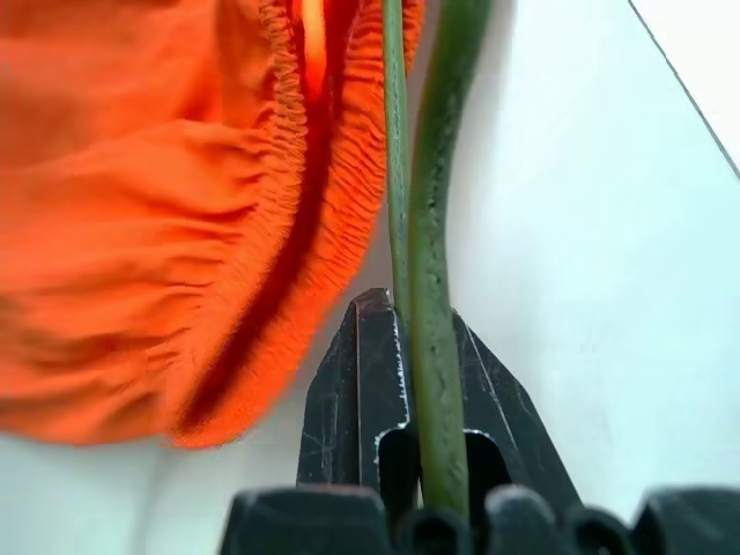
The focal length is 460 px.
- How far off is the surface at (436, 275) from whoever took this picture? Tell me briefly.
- Approximately 6.5 centimeters.
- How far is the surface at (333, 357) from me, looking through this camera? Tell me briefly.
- That's 7.2 centimeters.
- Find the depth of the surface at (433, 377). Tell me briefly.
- The camera is 6.2 centimeters from the surface at (433, 377).
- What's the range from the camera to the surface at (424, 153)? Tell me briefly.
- The camera is 6.1 centimeters from the surface at (424, 153).
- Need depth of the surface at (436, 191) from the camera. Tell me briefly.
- 6.3 centimeters.
